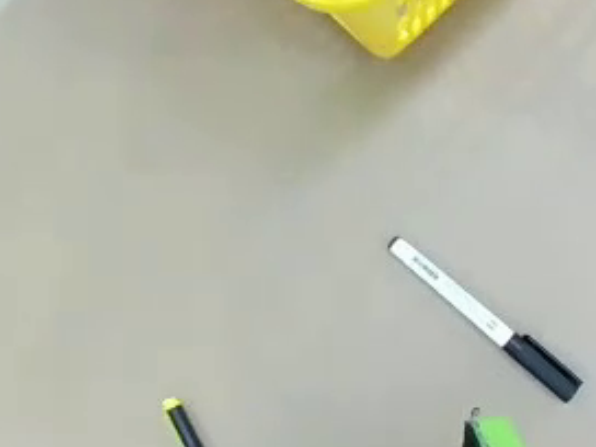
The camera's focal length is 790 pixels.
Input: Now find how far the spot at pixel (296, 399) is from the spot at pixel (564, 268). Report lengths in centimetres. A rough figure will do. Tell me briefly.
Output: About 17 cm apart.
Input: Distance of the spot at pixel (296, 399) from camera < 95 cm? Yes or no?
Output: Yes.
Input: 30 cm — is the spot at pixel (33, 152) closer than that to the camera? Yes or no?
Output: No.
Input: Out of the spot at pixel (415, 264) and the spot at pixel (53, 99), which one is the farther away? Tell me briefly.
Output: The spot at pixel (53, 99) is farther.
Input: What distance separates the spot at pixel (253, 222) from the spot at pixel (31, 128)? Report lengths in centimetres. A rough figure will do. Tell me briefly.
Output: Looks like 18 cm.
